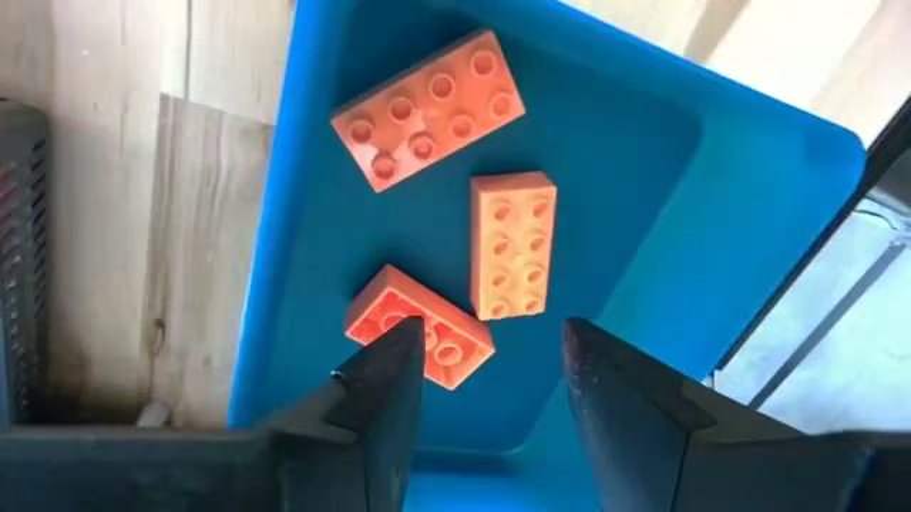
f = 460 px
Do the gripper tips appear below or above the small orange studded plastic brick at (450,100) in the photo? Below
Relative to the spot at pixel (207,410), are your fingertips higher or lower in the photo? Higher
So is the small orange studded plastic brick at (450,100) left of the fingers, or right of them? Left
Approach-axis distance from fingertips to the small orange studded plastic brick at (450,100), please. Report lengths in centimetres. Around 7.3 centimetres
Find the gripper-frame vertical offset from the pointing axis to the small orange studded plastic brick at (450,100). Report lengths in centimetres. 5.3 centimetres up
